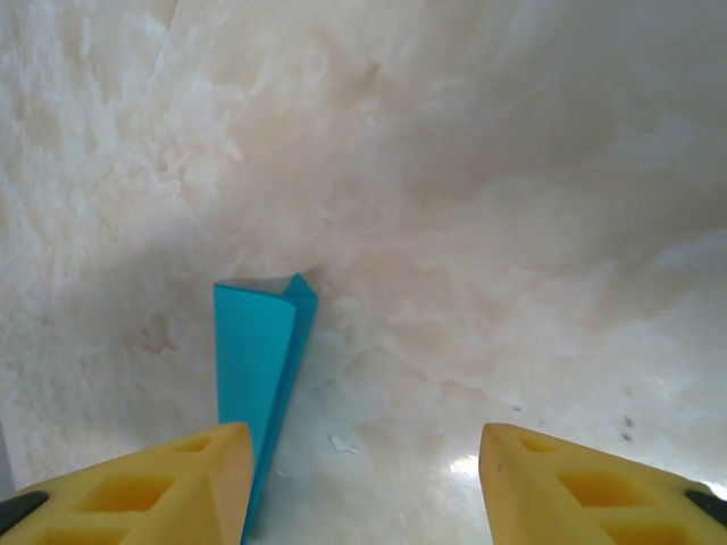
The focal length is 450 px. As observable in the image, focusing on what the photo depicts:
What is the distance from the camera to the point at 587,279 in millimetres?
128

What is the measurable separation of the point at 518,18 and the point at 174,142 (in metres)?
0.194

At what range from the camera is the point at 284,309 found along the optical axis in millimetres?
196

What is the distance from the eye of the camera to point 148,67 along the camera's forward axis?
25.5 cm

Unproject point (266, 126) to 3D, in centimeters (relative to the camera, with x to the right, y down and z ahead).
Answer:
(-4.4, -6.8, 20.2)

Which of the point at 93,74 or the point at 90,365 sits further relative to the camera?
the point at 90,365

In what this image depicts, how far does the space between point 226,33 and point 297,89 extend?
0.185ft

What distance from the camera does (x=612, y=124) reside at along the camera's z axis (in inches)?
4.69

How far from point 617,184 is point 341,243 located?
10.1 centimetres

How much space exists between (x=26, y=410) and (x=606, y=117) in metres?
0.650

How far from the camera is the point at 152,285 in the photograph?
289 mm

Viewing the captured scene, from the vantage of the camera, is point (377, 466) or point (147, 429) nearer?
point (377, 466)

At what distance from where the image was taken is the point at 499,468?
8.2cm

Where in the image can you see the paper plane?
(259, 352)

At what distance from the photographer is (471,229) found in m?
0.148

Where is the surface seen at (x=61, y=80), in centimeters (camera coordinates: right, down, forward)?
(-22.6, -14.8, 33.0)

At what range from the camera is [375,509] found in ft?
0.636

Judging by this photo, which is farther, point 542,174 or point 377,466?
point 377,466
